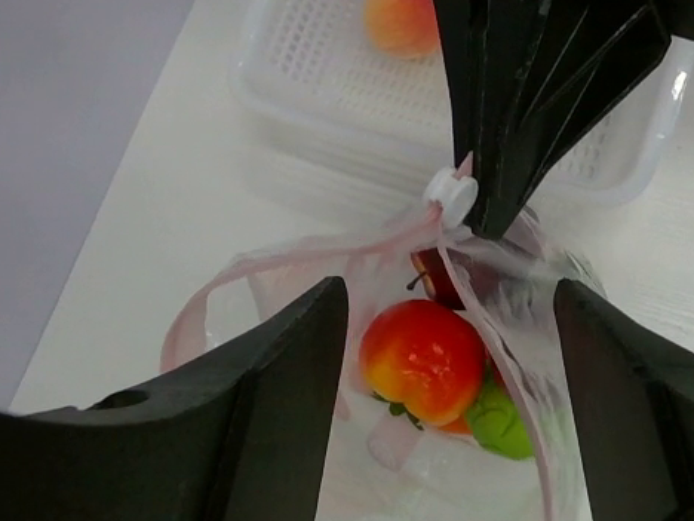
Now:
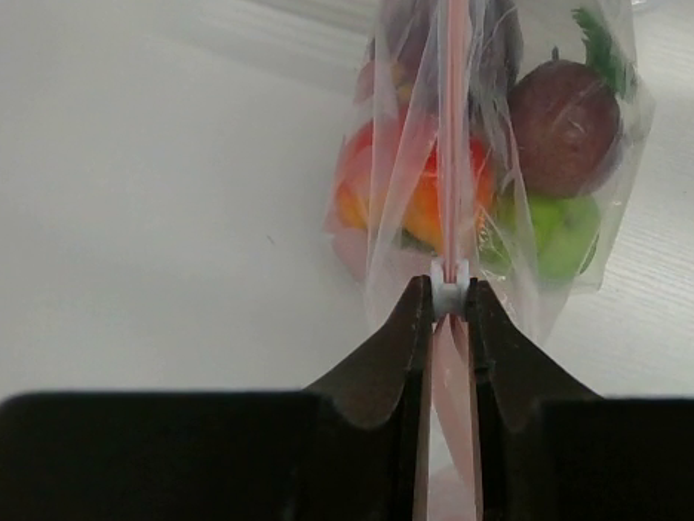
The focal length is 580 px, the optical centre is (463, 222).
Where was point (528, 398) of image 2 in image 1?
on the gripper
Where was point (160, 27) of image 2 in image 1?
[241, 184]
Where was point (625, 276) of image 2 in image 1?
hidden
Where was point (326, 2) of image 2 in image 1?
[372, 163]
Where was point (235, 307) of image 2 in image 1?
hidden
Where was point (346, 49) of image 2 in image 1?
[387, 203]
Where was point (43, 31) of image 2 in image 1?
[153, 189]
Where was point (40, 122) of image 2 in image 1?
[149, 263]
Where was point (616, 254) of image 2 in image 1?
hidden
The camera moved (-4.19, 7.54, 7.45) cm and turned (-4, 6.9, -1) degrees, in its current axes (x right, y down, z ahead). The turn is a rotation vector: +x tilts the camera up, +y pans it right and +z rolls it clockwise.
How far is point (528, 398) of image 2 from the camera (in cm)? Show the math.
Match in image 1: it moves with the camera, so can't triangulate
Estimated depth ~ 7.7 cm
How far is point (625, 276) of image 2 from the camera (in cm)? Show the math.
Match in image 1: hidden, so can't triangulate
Estimated depth ~ 39.1 cm
